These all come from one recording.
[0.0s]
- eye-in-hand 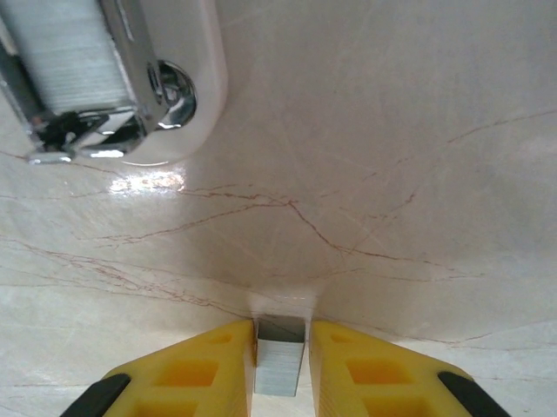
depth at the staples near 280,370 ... 96 mm
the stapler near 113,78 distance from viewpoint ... 39 mm
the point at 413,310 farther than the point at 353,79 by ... 30 mm
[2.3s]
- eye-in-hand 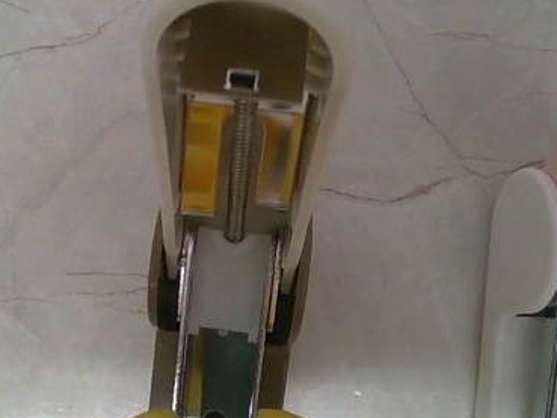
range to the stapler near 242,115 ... 70 mm
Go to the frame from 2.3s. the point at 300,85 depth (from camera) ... 65 mm
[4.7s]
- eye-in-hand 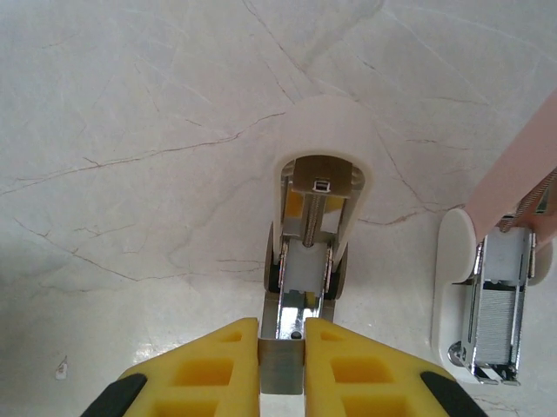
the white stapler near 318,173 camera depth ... 77 mm
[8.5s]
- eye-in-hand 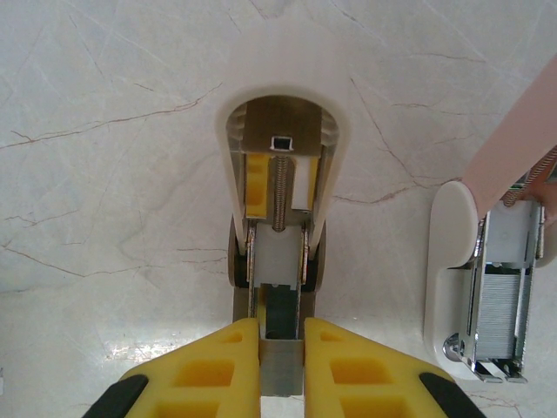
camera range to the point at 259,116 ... 58 mm
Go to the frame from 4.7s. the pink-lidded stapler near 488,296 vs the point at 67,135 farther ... the point at 67,135
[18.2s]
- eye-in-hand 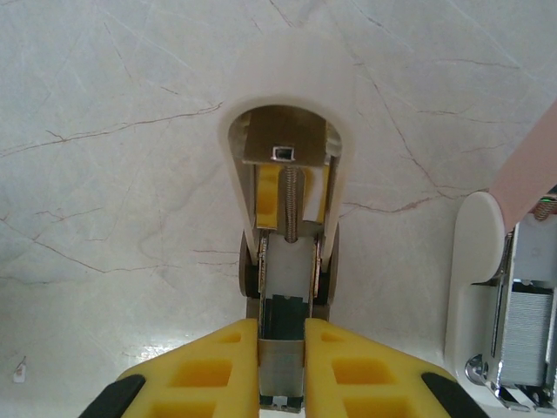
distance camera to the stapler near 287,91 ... 48 mm
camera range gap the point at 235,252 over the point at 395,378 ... 58 mm
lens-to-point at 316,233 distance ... 91 mm
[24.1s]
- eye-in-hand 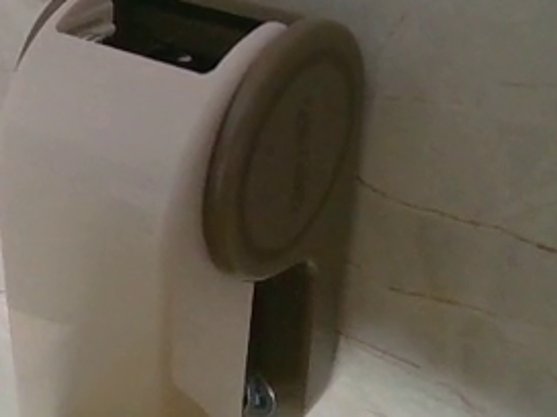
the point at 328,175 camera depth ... 85 mm
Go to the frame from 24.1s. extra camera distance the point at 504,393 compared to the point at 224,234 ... 27 mm
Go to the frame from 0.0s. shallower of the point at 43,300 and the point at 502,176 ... the point at 502,176
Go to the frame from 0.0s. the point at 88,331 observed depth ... 98 mm
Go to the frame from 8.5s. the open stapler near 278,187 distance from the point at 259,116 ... 22 mm
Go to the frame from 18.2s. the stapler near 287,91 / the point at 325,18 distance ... 81 mm
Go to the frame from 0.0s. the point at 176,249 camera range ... 79 mm
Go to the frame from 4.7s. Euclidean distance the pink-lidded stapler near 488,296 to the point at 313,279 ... 59 mm
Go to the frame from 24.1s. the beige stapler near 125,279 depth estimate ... 71 mm
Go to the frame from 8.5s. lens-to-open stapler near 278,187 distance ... 77 mm
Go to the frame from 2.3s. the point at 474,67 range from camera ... 123 mm
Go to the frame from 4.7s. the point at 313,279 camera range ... 117 mm
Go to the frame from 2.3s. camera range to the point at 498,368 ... 120 mm
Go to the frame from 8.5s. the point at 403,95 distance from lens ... 114 mm
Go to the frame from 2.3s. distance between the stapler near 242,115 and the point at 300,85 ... 9 mm
